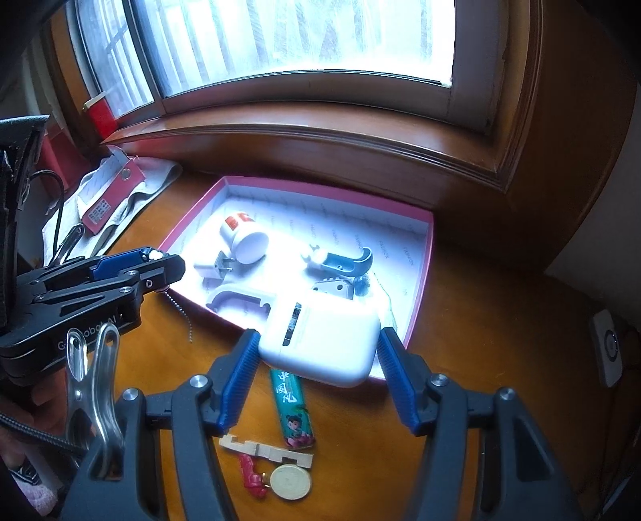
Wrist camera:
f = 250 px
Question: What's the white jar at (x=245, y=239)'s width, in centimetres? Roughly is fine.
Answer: Maybe 4 centimetres.

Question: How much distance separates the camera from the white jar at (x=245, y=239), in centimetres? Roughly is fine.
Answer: It's roughly 23 centimetres from the lens.

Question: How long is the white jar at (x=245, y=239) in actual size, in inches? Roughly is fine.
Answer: 2 inches end to end.

